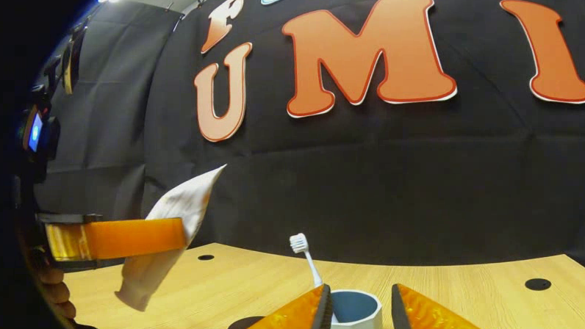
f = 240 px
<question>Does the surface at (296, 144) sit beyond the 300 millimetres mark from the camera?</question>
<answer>Yes.</answer>
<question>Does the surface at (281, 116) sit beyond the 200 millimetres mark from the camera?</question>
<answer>Yes.</answer>
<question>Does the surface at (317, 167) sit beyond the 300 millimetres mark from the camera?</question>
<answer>Yes.</answer>
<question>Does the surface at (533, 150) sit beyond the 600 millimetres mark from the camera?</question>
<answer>No.</answer>
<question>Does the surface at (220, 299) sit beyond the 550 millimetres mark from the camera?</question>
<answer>No.</answer>
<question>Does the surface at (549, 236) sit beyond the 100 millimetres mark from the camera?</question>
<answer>Yes.</answer>
